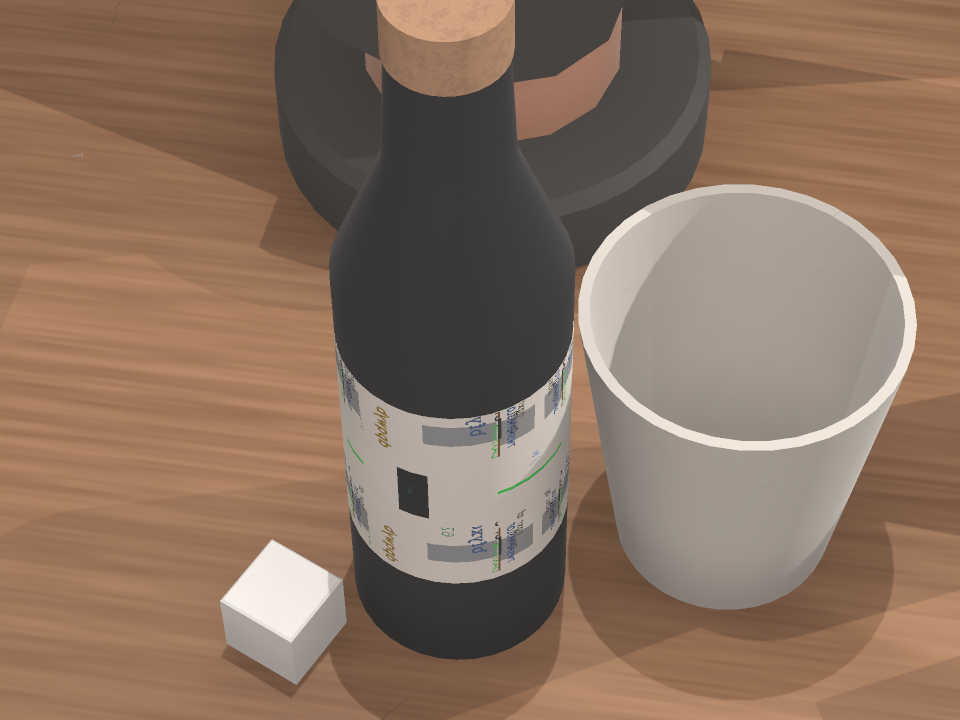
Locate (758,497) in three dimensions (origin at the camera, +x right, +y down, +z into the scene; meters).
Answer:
(0.072, 0.035, 0.683)

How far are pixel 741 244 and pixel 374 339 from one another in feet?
0.452

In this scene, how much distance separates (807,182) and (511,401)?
0.228 metres

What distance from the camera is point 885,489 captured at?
0.769m

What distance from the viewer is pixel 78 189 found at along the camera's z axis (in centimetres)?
84.0

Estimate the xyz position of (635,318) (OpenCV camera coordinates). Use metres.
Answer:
(0.043, -0.011, 0.727)

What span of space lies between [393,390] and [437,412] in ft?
0.039

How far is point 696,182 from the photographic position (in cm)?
84.0

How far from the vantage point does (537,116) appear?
2.618 feet

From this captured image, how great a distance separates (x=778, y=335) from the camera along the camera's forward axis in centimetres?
74.4

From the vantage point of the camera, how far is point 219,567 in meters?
0.755

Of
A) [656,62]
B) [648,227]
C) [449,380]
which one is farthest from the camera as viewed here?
[656,62]

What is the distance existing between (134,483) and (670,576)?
160 millimetres

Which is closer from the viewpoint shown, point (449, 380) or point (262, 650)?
point (449, 380)

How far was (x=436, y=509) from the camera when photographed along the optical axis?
676mm

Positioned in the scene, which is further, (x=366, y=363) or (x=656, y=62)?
(x=656, y=62)

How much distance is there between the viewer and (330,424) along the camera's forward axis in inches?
30.88
